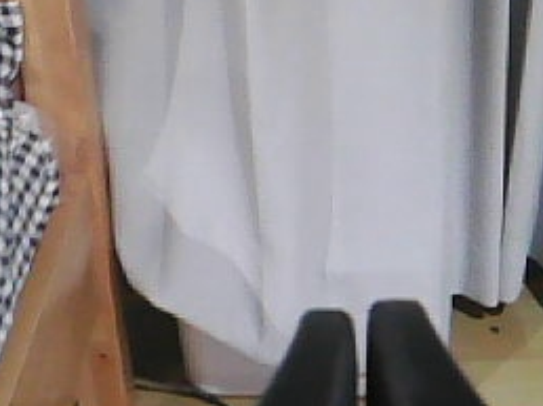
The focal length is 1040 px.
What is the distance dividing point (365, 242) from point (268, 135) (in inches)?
7.78

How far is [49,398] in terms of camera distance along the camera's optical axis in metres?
0.999

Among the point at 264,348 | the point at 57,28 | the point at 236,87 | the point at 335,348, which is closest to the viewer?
the point at 335,348

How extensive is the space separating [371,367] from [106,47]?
1084 mm

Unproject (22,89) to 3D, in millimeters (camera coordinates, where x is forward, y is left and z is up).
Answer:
(1093, 254, 118)

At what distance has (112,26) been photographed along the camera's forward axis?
115.0cm

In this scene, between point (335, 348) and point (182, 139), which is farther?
point (182, 139)

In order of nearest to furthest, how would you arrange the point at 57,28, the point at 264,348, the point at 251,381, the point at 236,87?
1. the point at 57,28
2. the point at 236,87
3. the point at 264,348
4. the point at 251,381

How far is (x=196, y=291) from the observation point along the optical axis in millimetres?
1232

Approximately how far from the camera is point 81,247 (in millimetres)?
1127

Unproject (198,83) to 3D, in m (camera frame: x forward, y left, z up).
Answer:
(1.171, 0.081, 0.134)

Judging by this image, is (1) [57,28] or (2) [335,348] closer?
(2) [335,348]

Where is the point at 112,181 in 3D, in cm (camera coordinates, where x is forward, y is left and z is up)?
(120.8, 17.9, 2.5)

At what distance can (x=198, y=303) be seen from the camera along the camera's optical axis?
4.055ft

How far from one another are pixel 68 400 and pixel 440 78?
52.0 cm

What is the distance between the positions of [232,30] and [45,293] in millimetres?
342

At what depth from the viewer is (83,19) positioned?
1091mm

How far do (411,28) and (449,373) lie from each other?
1.067 m

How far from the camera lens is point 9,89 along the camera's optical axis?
1.066m

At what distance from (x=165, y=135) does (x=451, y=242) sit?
0.378 meters

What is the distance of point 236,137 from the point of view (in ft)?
3.869

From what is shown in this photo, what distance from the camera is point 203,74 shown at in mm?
1166

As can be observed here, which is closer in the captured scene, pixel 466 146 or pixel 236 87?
pixel 236 87
